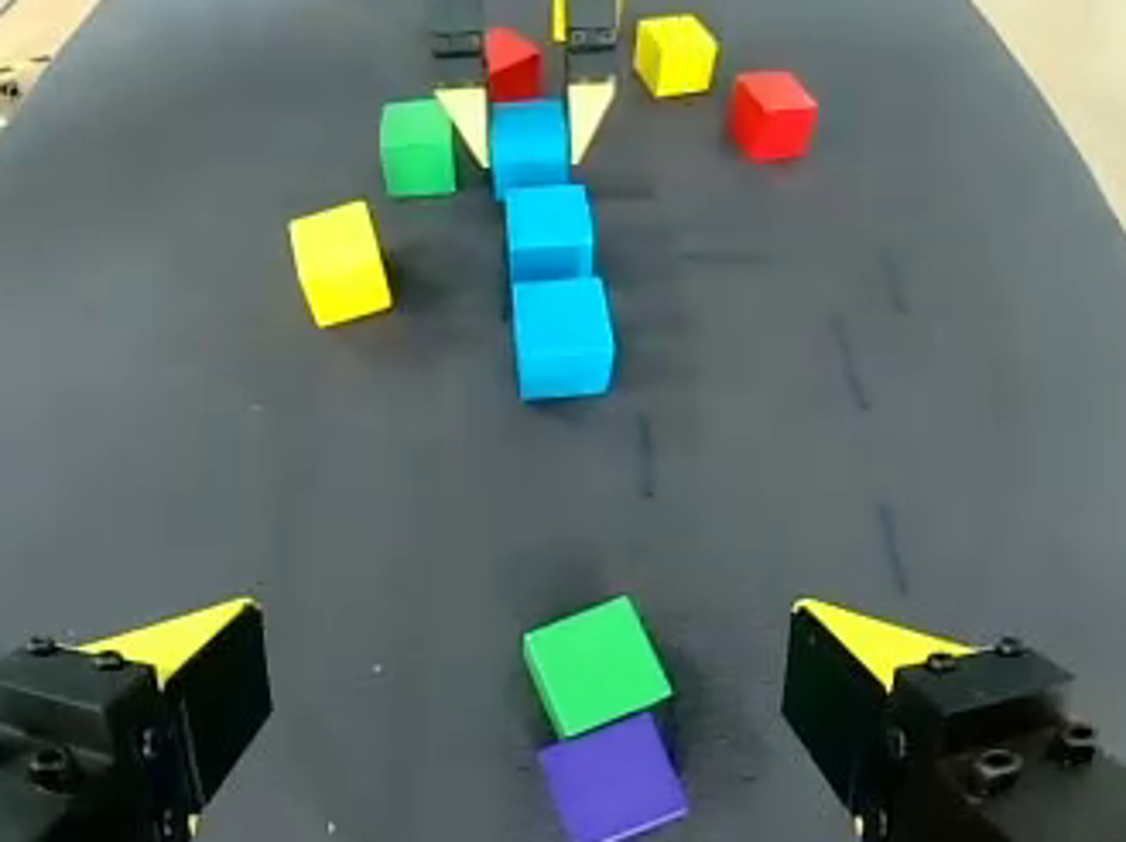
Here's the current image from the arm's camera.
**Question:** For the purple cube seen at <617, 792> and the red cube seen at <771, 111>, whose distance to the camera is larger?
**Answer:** red cube

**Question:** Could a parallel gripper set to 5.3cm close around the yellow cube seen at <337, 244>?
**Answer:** Yep.

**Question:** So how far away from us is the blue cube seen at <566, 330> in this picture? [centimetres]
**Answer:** 23

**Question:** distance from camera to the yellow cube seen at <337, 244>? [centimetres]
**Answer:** 25

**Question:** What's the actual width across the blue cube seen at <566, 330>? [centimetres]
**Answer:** 3

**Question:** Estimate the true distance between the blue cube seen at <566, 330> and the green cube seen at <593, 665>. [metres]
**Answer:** 0.11

